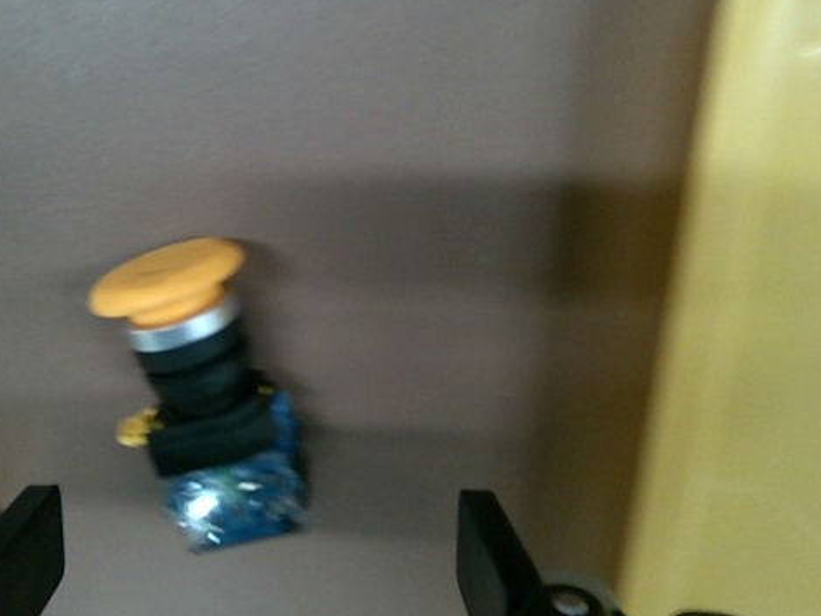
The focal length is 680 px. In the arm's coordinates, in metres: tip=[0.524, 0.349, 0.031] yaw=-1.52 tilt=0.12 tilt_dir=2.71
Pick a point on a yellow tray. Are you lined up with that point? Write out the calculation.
Yellow tray: pixel (747, 528)
Spot straight below the gripper: (272, 483)
Error right in the image ≈ 0.139 m
Error up in the image ≈ -0.028 m
Image right, in the arm's axes = (cos(yaw), sin(yaw)) = (cos(-1.52), sin(-1.52)) = (0.051, -0.999)
Image up, in the arm's axes = (-sin(yaw), cos(yaw)) = (0.999, 0.051)
Move = error right × image right + error up × image up = 0.139 × (0.051, -0.999) + (-0.028) × (0.999, 0.051) = (-0.021, -0.140) m
Goal = tip + move = (0.524, 0.349) + (-0.021, -0.140) = (0.503, 0.209) m
Distance to move = √((-0.021)² + (-0.140)²) = 0.142 m
Lined up (within 0.02 m)? 0.142 ≥ 0.02, so no
